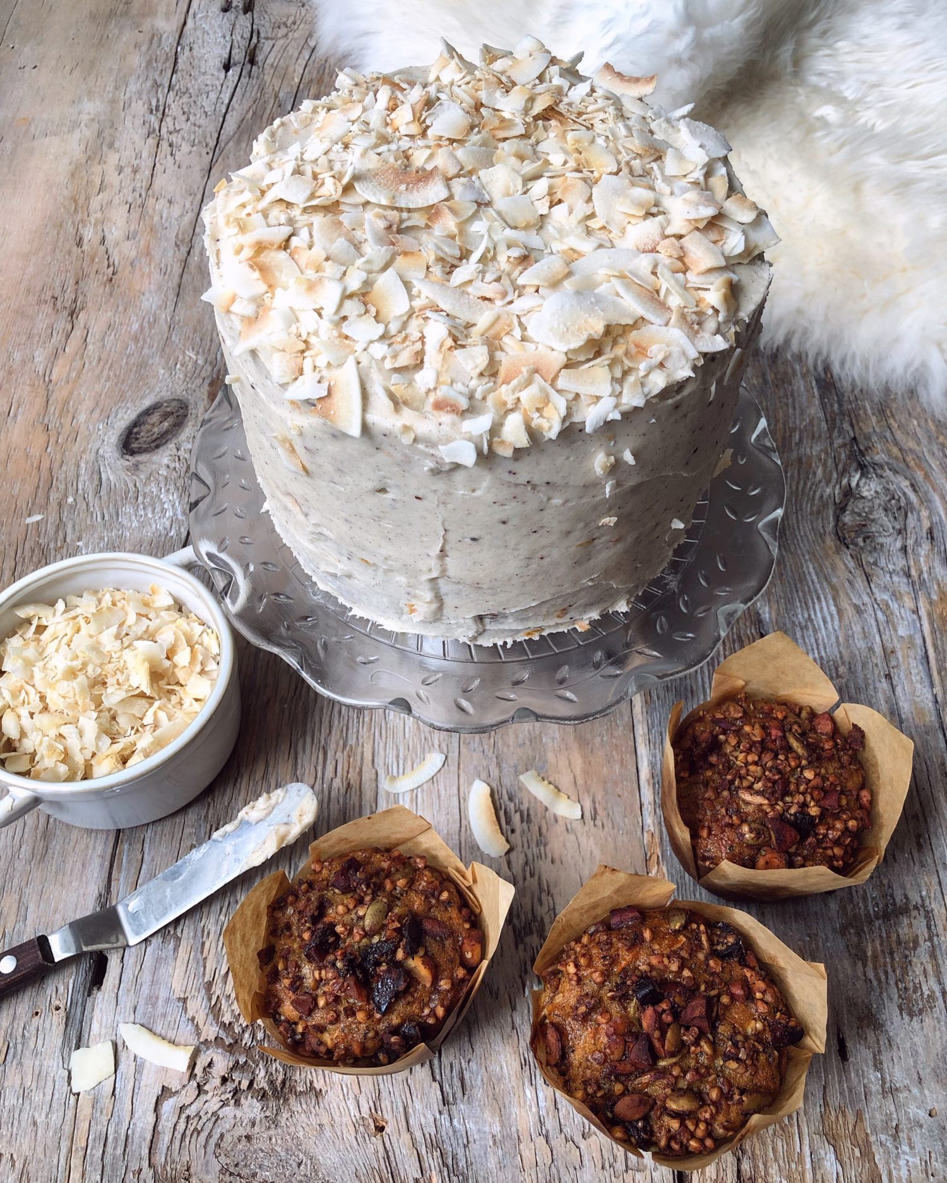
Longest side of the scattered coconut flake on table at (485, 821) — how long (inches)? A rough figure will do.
1 in
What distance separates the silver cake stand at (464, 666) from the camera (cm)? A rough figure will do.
56 cm
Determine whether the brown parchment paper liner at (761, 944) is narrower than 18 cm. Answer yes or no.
Yes
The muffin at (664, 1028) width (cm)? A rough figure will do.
8 cm
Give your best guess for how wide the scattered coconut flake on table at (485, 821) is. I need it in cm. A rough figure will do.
1 cm
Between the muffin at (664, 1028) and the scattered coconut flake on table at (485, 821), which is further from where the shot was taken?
The scattered coconut flake on table
